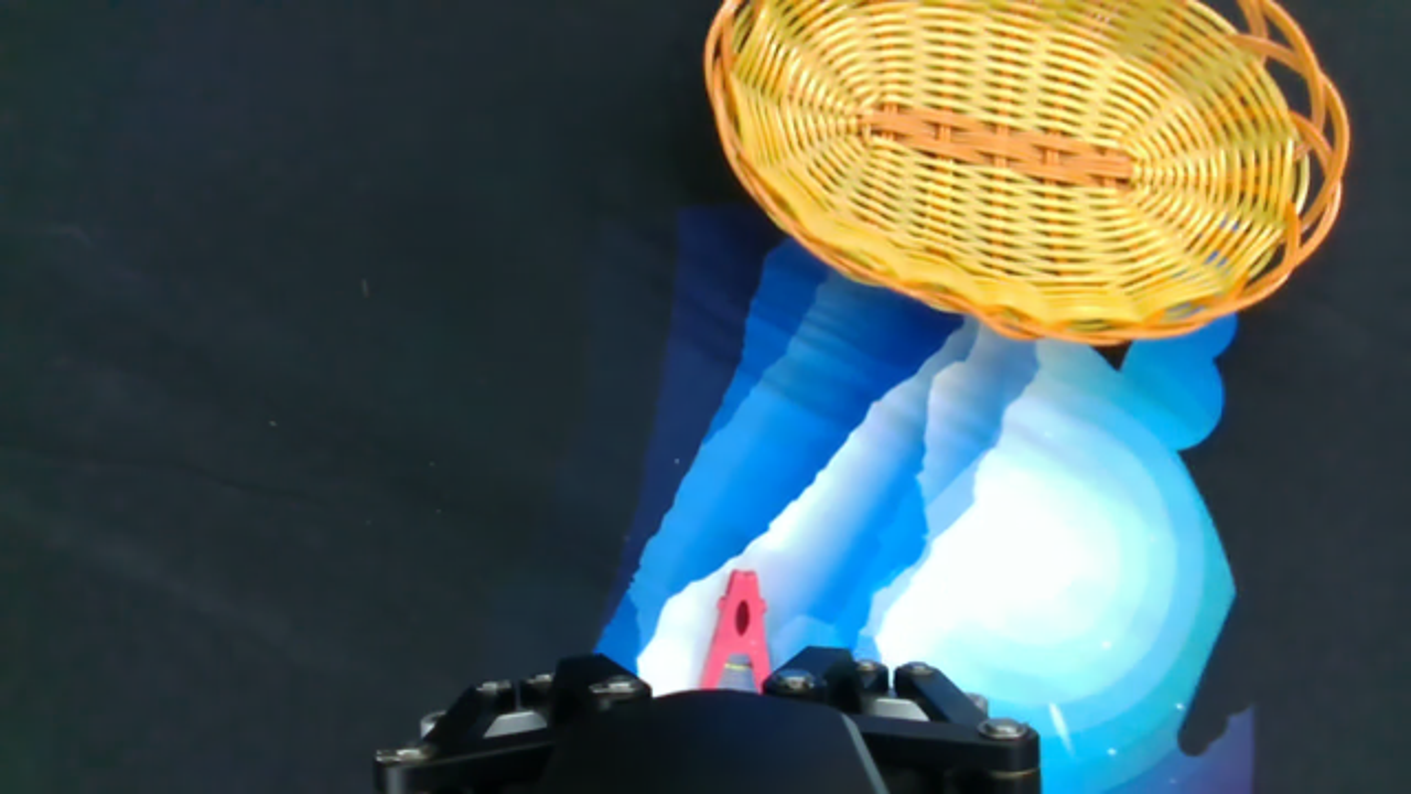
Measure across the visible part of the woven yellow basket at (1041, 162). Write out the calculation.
True span: about 20.2 cm
Edge pixels: (737, 172), (1341, 172)
Apparent span = 1341 - 737 = 604 px
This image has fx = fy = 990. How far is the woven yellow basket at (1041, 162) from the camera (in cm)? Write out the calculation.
Distance = focal length * true span / apparent span = 990 * 20.2 / 604 = 33.1 cm
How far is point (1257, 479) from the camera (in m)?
0.376
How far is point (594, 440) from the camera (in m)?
0.353
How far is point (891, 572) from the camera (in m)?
0.360
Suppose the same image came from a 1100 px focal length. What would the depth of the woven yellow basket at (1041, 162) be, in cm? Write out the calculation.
Distance = focal length * true span / apparent span = 1100 * 20.2 / 604 = 36.8 cm
